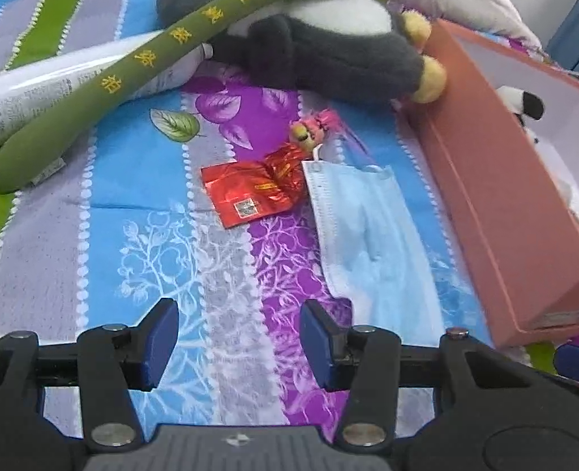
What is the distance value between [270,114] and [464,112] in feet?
0.64

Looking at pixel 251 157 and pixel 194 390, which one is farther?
pixel 251 157

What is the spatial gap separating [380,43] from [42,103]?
1.028 ft

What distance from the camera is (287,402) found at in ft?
0.81

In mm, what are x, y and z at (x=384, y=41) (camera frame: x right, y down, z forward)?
(98, -189, 381)

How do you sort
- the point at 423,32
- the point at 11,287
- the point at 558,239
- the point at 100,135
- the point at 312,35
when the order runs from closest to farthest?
the point at 11,287 → the point at 558,239 → the point at 100,135 → the point at 312,35 → the point at 423,32

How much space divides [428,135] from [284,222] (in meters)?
0.22

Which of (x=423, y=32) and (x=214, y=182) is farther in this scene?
(x=423, y=32)

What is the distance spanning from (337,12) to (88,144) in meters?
0.27

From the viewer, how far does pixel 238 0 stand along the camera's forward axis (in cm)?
33.9

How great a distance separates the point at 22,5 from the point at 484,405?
0.56 m

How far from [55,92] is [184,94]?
0.13 metres

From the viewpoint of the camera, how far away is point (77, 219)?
271mm

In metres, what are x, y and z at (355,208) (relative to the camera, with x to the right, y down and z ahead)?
(0.051, -0.021, 0.324)

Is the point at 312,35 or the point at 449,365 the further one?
the point at 312,35

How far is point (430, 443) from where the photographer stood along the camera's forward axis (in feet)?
0.20

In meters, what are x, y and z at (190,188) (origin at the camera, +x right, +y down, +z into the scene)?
(-0.076, -0.036, 0.319)

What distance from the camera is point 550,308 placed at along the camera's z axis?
27.2 cm

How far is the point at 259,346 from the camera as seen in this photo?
26.5 centimetres

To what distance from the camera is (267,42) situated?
383 millimetres

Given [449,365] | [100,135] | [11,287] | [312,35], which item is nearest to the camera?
[449,365]

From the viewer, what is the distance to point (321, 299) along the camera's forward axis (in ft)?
0.98

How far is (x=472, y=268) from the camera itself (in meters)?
0.36
